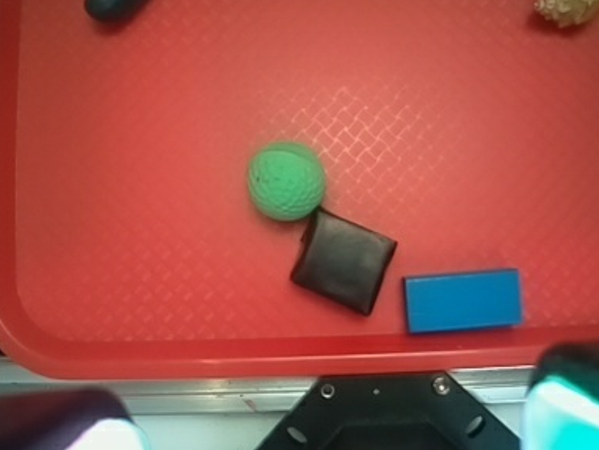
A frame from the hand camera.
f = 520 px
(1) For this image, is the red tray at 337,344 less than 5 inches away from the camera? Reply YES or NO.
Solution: NO
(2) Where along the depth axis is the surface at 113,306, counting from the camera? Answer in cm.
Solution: Somewhere near 28.7 centimetres.
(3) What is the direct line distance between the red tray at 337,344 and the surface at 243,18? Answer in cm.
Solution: The distance is about 19.0 centimetres.
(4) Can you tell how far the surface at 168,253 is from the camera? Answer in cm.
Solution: It's 28.8 centimetres away.
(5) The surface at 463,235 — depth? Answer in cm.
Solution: Around 28.0 centimetres.
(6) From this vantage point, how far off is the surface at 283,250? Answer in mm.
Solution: The depth is 285 millimetres.
